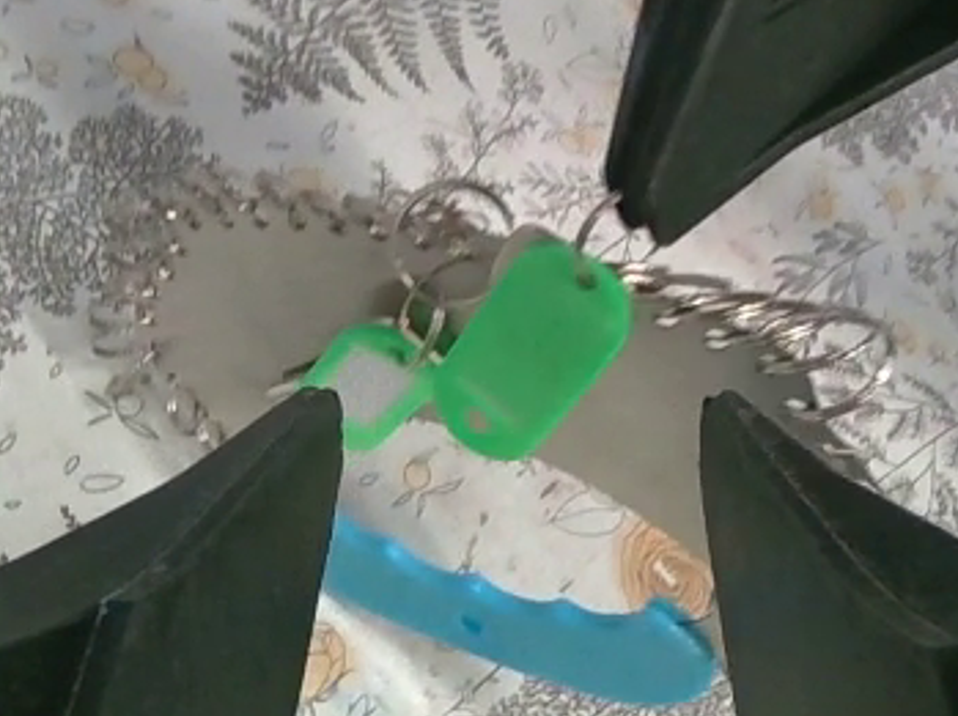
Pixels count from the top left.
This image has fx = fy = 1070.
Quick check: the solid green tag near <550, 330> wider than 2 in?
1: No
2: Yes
1: No
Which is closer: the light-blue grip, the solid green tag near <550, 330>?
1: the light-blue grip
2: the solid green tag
2: the solid green tag
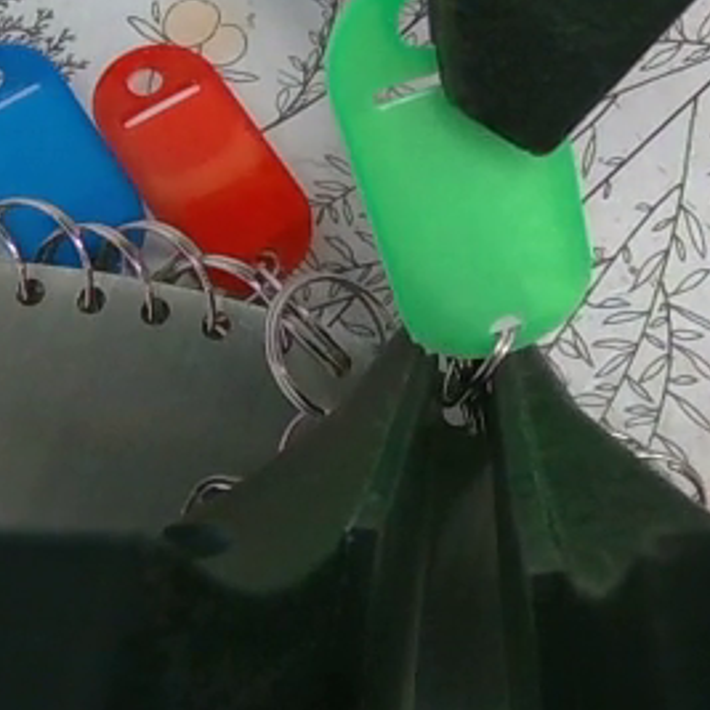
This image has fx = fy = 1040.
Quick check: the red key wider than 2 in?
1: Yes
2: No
2: No
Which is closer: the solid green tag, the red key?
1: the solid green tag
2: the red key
1: the solid green tag
